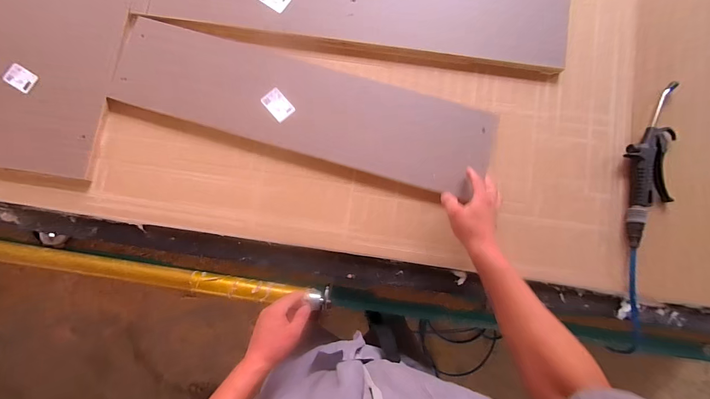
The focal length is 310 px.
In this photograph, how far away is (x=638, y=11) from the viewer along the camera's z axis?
65.3 centimetres

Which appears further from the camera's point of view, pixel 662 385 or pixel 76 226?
pixel 662 385

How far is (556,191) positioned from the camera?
61.3 centimetres

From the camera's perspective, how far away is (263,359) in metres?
0.478

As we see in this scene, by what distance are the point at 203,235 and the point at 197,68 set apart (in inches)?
14.18

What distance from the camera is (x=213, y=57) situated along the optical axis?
0.673 m

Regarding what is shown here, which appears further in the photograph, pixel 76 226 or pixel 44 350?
pixel 44 350

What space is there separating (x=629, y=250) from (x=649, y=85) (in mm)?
344

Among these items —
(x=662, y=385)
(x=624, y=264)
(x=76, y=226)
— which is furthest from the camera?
(x=662, y=385)

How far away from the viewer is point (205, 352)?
1.509m

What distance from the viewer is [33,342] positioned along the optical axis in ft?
4.898

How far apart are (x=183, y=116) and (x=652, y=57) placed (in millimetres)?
1009

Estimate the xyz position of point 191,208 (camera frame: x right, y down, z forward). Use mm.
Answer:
(-324, 18, 621)

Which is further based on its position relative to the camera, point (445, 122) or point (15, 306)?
point (15, 306)

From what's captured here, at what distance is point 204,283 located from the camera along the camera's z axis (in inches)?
24.07

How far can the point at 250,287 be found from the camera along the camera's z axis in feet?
2.019

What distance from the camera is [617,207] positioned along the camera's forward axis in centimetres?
59.1

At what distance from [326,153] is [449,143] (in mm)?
279

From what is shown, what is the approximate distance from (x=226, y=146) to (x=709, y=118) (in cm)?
97.8

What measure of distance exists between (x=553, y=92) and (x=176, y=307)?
1677mm

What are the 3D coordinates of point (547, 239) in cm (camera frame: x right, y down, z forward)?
(37.8, 7.9, 61.4)

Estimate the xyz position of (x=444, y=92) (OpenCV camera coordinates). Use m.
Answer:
(0.184, -0.221, 0.643)

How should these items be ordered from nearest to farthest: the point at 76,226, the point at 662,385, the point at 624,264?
the point at 624,264 < the point at 76,226 < the point at 662,385
